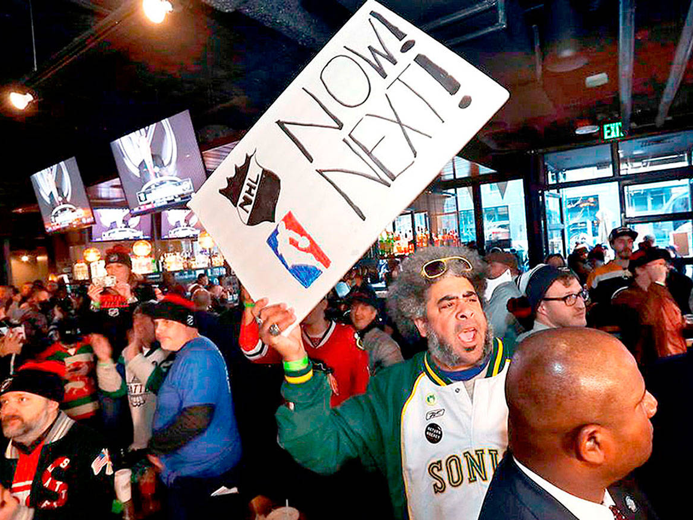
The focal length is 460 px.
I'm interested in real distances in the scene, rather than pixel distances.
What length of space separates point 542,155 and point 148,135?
6957 mm

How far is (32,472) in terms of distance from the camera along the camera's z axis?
226 centimetres

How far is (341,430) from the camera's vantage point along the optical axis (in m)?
1.72

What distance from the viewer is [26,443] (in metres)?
2.32

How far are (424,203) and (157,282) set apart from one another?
7.20 m

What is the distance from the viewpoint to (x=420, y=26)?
3089 mm

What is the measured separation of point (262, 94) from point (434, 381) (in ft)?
15.9

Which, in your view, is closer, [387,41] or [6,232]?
[387,41]

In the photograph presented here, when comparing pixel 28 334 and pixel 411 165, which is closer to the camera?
pixel 411 165

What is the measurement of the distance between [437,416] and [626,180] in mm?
7809

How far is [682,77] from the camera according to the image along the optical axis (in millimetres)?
5771

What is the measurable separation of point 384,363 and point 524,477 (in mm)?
2374

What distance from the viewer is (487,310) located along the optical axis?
3.09 m

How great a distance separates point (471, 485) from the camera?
1.51m

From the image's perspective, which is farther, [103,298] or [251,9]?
[103,298]

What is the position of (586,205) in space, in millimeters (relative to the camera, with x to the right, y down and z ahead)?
(4475, -1012, 8547)

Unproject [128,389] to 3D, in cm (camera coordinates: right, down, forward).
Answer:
(-161, 96, 348)

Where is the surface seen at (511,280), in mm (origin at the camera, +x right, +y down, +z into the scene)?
(1571, 191, 4366)

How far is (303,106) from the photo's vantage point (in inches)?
56.8

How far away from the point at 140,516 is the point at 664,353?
125 inches

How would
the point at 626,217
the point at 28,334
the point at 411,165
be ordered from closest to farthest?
the point at 411,165 < the point at 28,334 < the point at 626,217

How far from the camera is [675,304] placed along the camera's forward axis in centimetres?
287

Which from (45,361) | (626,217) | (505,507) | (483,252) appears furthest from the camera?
(483,252)
